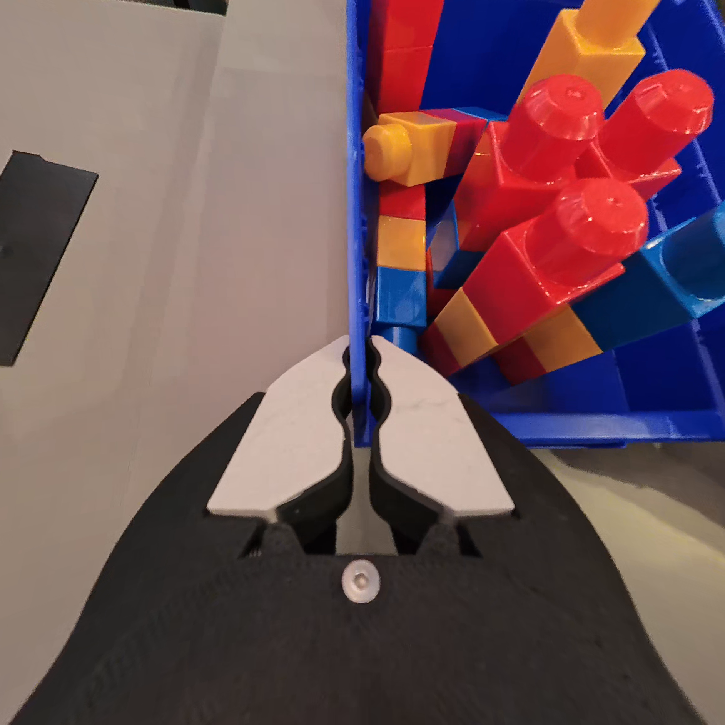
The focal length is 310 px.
depth check: the point at x=278, y=45 vs the point at x=418, y=534, which is farther
The point at x=278, y=45.
Quick sanity check: the point at x=493, y=268 more than 5 centimetres out from the camera? Return a boolean.
True
For this image, determine the depth of the point at x=286, y=416. Use cm.
8.5 centimetres.
